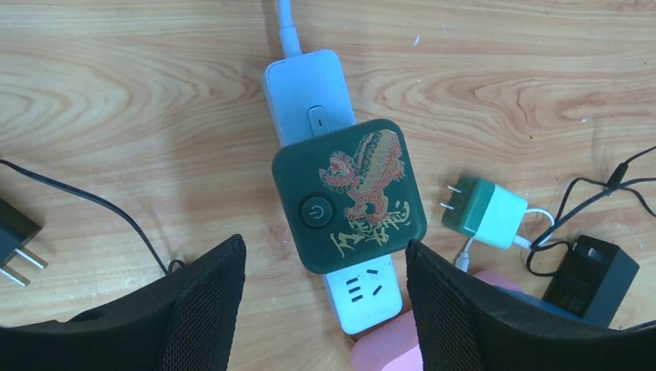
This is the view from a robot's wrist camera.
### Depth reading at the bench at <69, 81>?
Estimated at 20.8 cm.

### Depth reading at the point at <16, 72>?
Estimated at 20.0 cm.

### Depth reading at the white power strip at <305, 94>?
Estimated at 22.0 cm.

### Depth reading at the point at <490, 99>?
Estimated at 28.9 cm.

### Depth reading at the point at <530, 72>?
Estimated at 29.6 cm.

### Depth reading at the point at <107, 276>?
Estimated at 22.7 cm.

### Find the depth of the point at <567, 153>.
Estimated at 31.8 cm.

